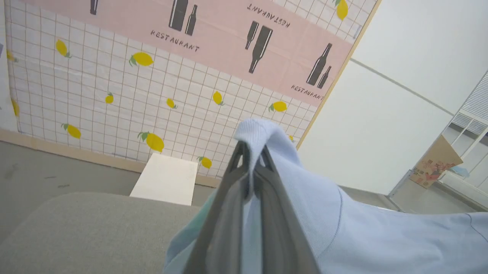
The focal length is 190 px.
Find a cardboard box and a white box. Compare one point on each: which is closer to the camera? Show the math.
Cardboard box: at (434, 164), depth ≈ 207.9 cm
White box: at (165, 178), depth ≈ 74.1 cm
Comparison: 74.1 < 207.9
Answer: white box
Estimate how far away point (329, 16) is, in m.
0.669
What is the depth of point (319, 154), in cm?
116.5
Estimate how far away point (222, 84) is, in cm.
73.6
